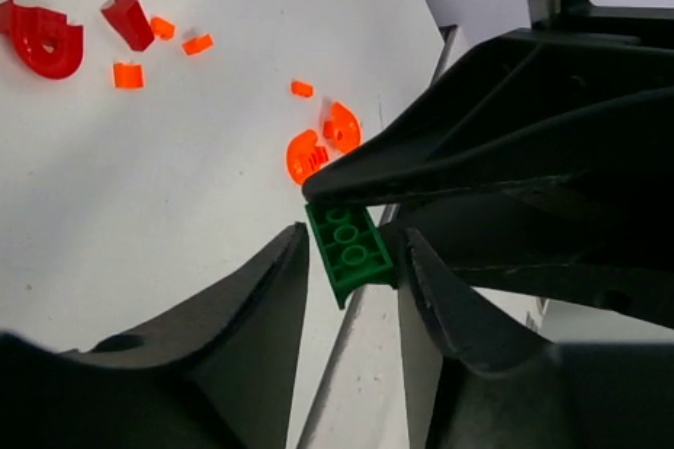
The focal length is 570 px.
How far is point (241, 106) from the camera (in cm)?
47.7
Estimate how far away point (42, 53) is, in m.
0.323
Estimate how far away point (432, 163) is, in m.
0.144
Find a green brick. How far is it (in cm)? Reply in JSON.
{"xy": [350, 244], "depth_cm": 14.7}
